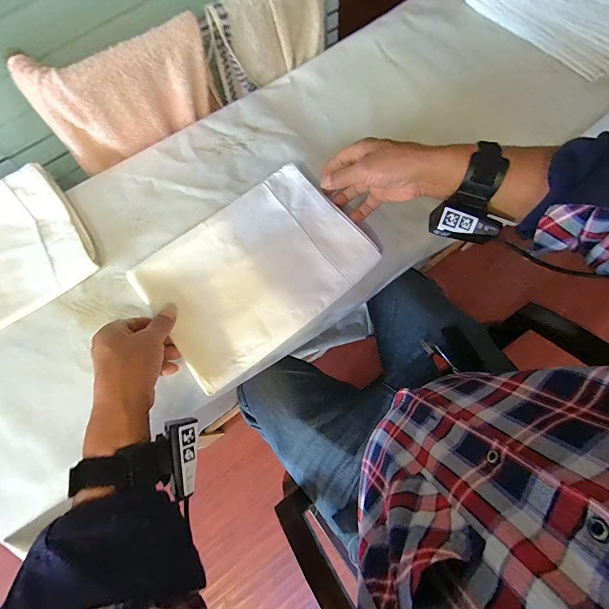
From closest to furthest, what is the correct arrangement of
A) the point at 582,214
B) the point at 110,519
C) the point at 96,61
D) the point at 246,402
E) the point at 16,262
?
the point at 110,519 → the point at 582,214 → the point at 96,61 → the point at 16,262 → the point at 246,402

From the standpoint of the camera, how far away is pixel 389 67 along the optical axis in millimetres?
587

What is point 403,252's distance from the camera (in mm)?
496

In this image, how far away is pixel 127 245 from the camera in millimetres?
476

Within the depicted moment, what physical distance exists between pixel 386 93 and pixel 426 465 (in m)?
0.589

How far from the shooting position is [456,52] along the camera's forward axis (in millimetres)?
600

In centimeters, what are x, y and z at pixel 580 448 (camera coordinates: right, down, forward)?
(19.1, 10.0, 22.7)

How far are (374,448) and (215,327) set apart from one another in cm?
25.6

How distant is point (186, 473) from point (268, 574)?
90.2cm

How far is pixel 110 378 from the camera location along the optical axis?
0.292m

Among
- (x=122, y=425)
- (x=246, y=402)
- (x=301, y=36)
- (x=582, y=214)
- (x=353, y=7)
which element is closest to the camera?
(x=122, y=425)

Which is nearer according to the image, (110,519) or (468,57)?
(110,519)

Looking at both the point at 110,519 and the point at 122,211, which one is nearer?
the point at 110,519

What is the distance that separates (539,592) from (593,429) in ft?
0.392

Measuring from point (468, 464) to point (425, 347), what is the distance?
0.340 meters

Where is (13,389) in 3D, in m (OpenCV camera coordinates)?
(-0.366, 0.107, 0.414)

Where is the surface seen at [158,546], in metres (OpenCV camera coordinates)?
(-0.116, 0.193, 0.262)

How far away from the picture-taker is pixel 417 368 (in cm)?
58.0

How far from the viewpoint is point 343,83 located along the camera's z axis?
0.584 metres

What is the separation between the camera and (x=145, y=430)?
0.990 feet

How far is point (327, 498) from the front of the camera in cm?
52.2

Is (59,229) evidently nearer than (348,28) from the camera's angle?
Yes

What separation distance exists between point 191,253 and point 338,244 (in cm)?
20.2
